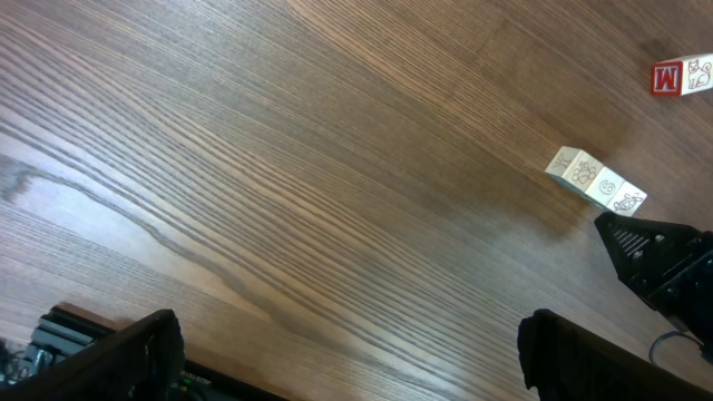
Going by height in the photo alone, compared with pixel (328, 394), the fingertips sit higher.
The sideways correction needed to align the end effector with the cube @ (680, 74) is 28.8 cm right.
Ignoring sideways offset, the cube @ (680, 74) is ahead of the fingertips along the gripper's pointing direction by 26.7 cm.
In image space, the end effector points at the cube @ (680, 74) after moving up.
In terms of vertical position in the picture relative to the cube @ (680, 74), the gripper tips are further down.
